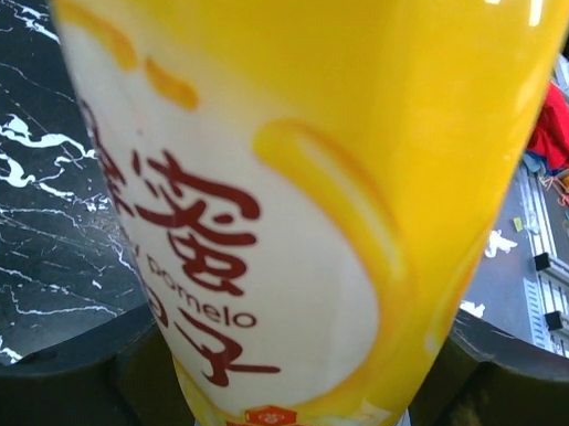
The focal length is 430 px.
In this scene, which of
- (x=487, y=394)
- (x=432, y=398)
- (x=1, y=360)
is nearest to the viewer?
(x=487, y=394)

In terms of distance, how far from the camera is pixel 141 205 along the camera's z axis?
0.204 ft

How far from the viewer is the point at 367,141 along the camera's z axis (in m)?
0.051

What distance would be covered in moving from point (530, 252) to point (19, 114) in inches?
30.50

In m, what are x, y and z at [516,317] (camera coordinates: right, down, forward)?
(0.353, 0.159, 0.629)

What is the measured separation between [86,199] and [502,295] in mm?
580

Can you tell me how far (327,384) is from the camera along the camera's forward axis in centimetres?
8.0

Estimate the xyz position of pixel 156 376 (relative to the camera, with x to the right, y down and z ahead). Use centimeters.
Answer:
(-2.7, 3.5, 9.2)

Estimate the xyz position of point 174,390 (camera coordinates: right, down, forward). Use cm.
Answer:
(-2.6, 4.2, 10.2)

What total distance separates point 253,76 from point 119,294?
34.9 cm

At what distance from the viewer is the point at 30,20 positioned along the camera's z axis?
1.422 feet

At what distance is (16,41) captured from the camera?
1.361ft

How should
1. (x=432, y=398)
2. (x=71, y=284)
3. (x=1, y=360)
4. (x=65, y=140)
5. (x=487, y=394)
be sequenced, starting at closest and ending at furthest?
(x=487, y=394) < (x=432, y=398) < (x=1, y=360) < (x=71, y=284) < (x=65, y=140)

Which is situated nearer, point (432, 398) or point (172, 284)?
point (172, 284)

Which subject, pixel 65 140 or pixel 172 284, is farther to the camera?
pixel 65 140

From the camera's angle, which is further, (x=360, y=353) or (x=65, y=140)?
(x=65, y=140)

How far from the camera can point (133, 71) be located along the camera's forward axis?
0.051 m

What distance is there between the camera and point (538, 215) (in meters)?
0.823

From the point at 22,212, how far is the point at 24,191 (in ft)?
0.063

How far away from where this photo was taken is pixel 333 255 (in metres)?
0.060

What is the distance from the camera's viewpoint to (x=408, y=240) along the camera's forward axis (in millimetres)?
60

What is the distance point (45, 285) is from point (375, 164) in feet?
1.140

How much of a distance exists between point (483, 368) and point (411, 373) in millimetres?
18
